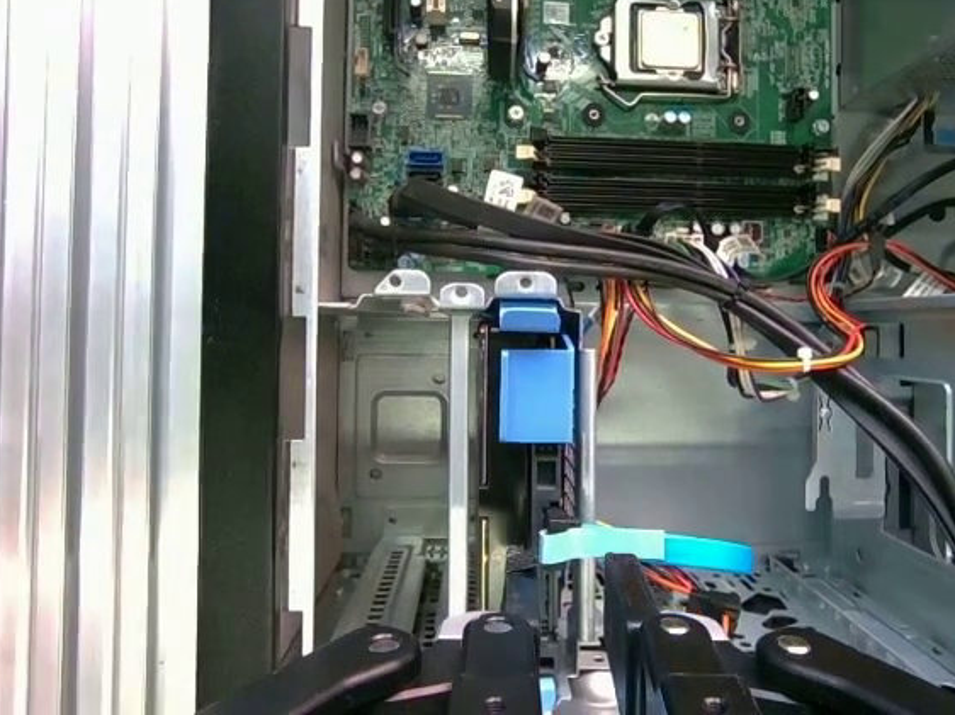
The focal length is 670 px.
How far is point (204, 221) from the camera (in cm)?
16.6
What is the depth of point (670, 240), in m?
0.314
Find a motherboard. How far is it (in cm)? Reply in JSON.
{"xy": [585, 61], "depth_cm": 33.4}
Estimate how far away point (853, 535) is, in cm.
32.4
